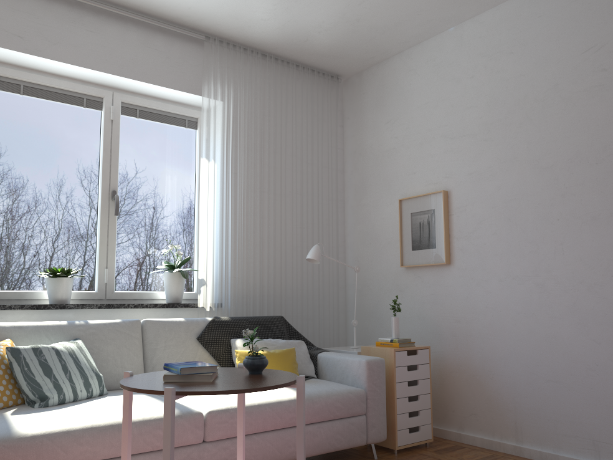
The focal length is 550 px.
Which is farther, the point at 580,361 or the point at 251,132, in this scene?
the point at 251,132

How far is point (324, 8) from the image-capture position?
12.3ft

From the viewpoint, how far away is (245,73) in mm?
4255

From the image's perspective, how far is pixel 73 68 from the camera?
3583 millimetres

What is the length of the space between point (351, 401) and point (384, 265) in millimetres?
1463

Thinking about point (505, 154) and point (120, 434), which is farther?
point (505, 154)

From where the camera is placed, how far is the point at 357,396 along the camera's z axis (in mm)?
3183

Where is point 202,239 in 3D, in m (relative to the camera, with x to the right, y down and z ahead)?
(-0.73, 0.07, 3.89)

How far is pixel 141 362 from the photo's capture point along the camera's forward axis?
10.5 feet

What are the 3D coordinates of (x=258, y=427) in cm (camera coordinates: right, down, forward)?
(-24, 100, 277)

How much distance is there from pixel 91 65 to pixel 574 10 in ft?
9.90

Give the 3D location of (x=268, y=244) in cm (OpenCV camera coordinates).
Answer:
(-29, 11, 419)

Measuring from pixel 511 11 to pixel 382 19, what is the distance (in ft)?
2.79

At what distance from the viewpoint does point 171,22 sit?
3933mm

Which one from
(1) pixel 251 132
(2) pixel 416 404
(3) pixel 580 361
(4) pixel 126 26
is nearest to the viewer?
(3) pixel 580 361

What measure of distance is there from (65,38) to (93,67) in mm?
231

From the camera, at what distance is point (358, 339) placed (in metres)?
4.56

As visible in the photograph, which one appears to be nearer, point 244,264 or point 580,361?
point 580,361

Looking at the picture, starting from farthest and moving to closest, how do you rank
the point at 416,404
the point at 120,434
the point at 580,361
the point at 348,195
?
the point at 348,195, the point at 416,404, the point at 580,361, the point at 120,434

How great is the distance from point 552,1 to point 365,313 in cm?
258

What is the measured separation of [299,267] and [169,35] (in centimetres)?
196

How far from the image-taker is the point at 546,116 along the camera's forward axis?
133 inches

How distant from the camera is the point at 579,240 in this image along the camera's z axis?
3160mm
